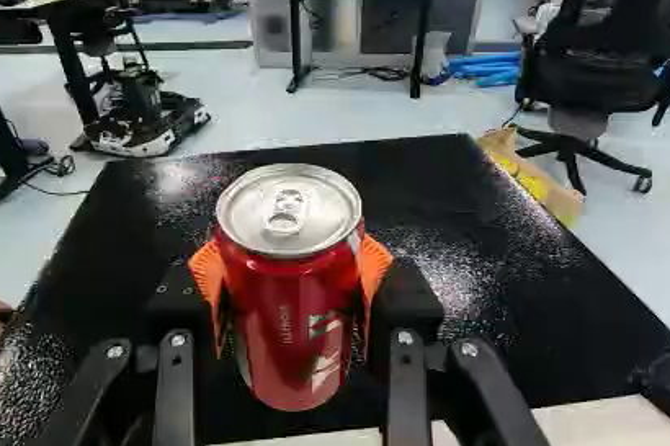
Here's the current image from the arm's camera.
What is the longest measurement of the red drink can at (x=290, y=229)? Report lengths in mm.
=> Somewhere around 110mm.
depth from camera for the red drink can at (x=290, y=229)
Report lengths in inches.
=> It's roughly 5.3in from the lens.
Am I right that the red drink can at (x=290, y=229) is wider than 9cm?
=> no
